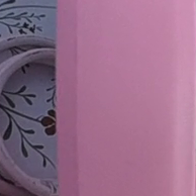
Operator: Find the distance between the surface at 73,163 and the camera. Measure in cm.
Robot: The depth is 7.0 cm.
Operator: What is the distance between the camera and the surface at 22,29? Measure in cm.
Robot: It's 22.3 cm away.
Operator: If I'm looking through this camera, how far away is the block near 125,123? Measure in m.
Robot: The block near 125,123 sits about 0.068 m away.
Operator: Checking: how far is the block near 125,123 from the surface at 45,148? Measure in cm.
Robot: It comes to 14.9 cm.
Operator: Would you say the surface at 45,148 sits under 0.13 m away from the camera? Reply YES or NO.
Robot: NO.
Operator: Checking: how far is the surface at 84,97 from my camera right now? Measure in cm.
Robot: 6.9 cm, roughly.
